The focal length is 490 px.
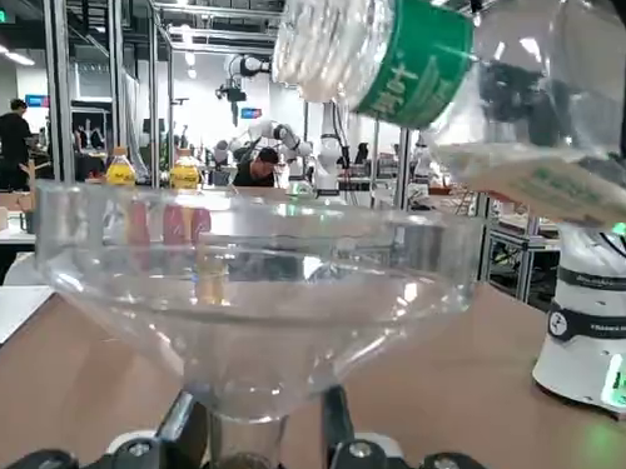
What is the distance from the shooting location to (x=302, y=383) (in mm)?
109

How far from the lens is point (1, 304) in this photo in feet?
3.605

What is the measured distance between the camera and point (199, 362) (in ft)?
0.337

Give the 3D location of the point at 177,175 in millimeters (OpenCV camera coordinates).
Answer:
(-307, -133, 1087)

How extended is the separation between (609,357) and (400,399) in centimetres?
32.1

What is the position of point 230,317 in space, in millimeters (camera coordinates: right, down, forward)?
(-16, 16, 94)

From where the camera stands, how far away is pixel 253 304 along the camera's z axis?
9.4 centimetres

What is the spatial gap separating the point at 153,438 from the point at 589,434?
0.757 metres

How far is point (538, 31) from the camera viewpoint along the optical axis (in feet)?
0.680

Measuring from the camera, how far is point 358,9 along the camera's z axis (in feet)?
0.658

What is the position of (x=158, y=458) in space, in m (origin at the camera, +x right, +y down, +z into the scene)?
(-0.033, 0.049, 0.102)

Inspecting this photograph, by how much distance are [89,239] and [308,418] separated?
2.144 ft

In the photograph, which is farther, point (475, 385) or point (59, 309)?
point (59, 309)

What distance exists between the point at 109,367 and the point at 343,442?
0.816 meters

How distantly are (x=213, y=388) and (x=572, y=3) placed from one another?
0.683 ft

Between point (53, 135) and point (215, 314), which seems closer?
point (215, 314)

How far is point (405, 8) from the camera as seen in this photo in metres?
0.199

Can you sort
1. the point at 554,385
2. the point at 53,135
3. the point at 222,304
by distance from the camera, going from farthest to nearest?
the point at 53,135
the point at 554,385
the point at 222,304

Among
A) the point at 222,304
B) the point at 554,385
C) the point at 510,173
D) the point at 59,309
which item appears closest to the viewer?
the point at 222,304

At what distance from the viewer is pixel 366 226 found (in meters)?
0.098

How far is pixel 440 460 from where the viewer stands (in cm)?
10.2

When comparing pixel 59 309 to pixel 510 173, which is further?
pixel 59 309

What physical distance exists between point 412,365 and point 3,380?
2.285ft
